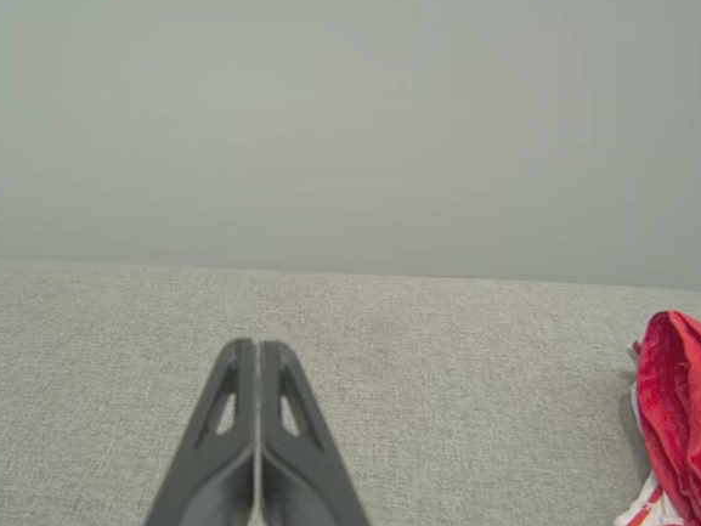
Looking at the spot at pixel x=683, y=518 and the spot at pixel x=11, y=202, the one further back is the spot at pixel x=11, y=202.
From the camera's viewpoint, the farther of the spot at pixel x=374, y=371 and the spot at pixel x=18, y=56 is the spot at pixel x=18, y=56.
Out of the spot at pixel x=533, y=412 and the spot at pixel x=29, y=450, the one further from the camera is the spot at pixel x=533, y=412.
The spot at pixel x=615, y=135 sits sixty-five centimetres from the camera.
